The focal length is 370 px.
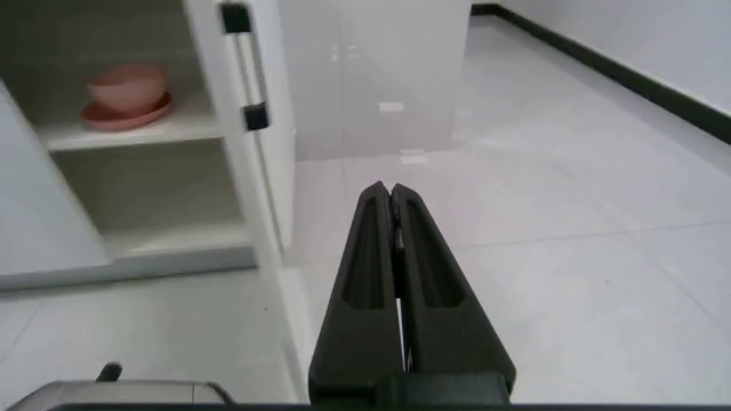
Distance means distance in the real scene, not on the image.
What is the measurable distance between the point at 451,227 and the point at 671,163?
2.869 ft

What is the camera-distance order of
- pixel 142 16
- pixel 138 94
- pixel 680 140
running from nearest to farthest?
pixel 138 94 < pixel 142 16 < pixel 680 140

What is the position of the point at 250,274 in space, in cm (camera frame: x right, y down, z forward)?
(-28.1, 16.9, 92.9)

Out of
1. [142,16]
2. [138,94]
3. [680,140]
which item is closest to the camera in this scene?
[138,94]

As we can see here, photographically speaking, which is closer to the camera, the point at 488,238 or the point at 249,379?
the point at 249,379

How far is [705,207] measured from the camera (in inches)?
43.60

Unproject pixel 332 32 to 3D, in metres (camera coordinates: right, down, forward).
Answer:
(-0.093, -0.529, 1.122)

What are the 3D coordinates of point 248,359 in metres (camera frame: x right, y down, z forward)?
(-0.237, 0.314, 0.766)

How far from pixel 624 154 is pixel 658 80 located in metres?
0.57

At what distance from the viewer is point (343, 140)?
134.6 centimetres

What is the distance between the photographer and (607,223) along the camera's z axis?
1.06 m

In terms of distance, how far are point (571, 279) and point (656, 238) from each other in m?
0.32

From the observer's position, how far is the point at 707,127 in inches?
56.83

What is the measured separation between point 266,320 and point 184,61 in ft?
2.27

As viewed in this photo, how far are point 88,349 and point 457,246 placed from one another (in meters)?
0.89

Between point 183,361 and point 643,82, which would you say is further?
point 643,82

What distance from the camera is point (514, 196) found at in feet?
3.81

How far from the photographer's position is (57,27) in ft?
3.08

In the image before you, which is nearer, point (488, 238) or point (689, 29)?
point (488, 238)

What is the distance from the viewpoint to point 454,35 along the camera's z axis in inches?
46.52

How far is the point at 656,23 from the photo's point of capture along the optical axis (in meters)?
1.56

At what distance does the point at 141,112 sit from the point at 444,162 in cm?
93.2

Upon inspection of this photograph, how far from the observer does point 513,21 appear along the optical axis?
98.98 inches
